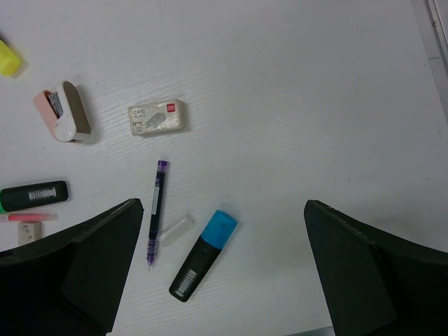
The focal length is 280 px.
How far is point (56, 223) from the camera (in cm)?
31.6
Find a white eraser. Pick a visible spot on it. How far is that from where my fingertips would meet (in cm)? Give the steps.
Where the fingertips would meet: pixel (221, 205), depth ~ 14.9 cm
White eraser: pixel (29, 229), depth ~ 31.4 cm
Ahead = object depth - fingertip depth = 31.4 - 14.9 = 16.5 cm
Right of the fingertips ~ -22.2 cm
Down from the fingertips ~ 5.1 cm
Total distance = sqrt(ahead**2 + right**2 + down**2) = sqrt(16.5**2 + (-22.2)**2 + 5.1**2) = 28.1 cm
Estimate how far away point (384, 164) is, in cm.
26.9
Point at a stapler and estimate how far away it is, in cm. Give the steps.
Pixel: (59, 108)
Edge pixels: (53, 92), (78, 141)
Apparent span = sqrt((78 - 53)**2 + (141 - 92)**2) = 55 px
True span ~ 5.8 cm
Depth = focal length * true span / apparent span = 280 * 5.8 / 55 = 29.5 cm
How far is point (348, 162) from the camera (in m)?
0.273
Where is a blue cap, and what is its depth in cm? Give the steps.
Pixel: (221, 225)
Edge pixels: (210, 244), (228, 215)
Apparent span = sqrt((228 - 210)**2 + (244 - 215)**2) = 34 px
True span ~ 3.4 cm
Depth = focal length * true span / apparent span = 280 * 3.4 / 34 = 28.0 cm
